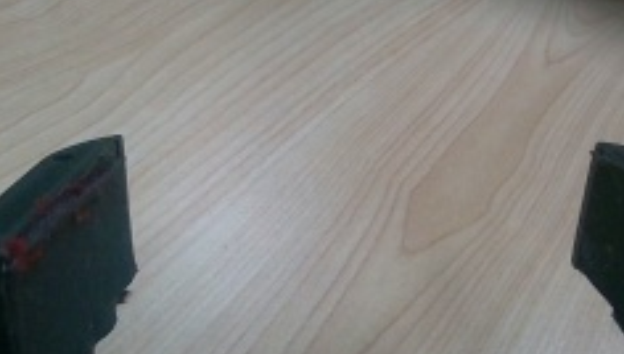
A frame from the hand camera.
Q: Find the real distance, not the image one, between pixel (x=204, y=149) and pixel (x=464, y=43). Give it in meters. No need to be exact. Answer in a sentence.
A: Pixel (x=464, y=43) lies at a distance from pixel (x=204, y=149) of about 0.13 metres.
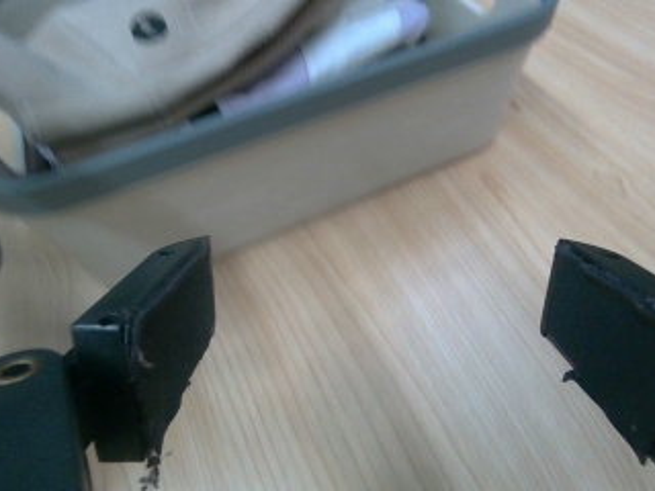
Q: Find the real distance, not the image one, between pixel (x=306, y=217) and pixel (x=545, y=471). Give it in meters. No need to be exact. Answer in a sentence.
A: Pixel (x=545, y=471) lies at a distance from pixel (x=306, y=217) of about 0.15 metres.
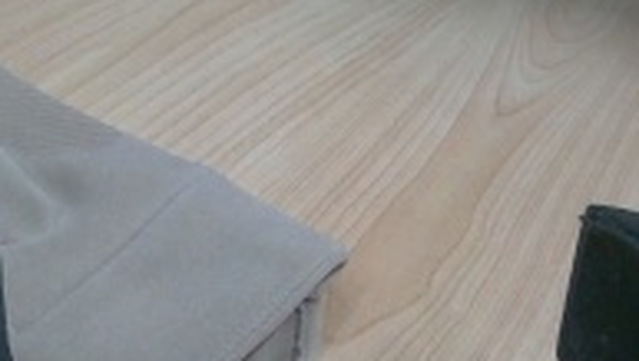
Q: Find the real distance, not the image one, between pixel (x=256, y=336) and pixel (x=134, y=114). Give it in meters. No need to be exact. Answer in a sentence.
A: Pixel (x=134, y=114) lies at a distance from pixel (x=256, y=336) of about 0.11 metres.
